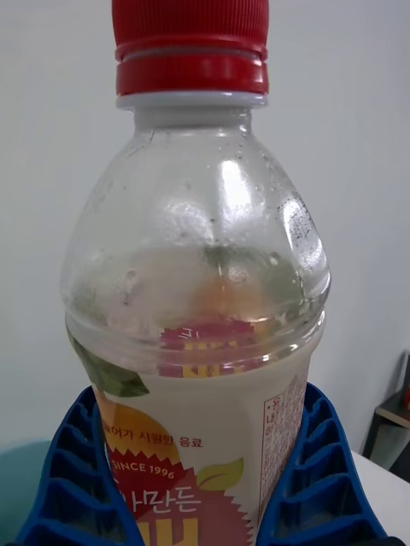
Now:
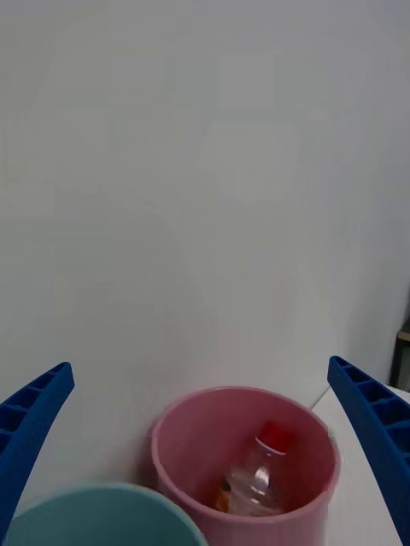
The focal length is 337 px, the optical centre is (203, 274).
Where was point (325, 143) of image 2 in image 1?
[317, 225]
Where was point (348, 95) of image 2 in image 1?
[344, 191]
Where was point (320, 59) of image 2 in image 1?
[321, 163]
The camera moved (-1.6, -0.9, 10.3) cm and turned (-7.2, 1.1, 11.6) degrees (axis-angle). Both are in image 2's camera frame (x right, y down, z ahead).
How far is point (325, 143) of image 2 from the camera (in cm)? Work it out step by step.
Same point in image 1: (317, 225)
Lens distortion: small
Corrected for the turn = (317, 225) rotated by (7.2, -1.1, -11.6) degrees = (296, 159)
Parallax in x = 296 - 325 = -29 px
Pixels from centre = 296 - 203 = 93 px
Depth = (focal length * move right - pixels from centre * move ahead) / parallax = (337 * (-1.6) - 93 * 10.3) / (-29) = (-539.2 - 957.9) / (-29) = -1497.1 / (-29) = 51.6 cm
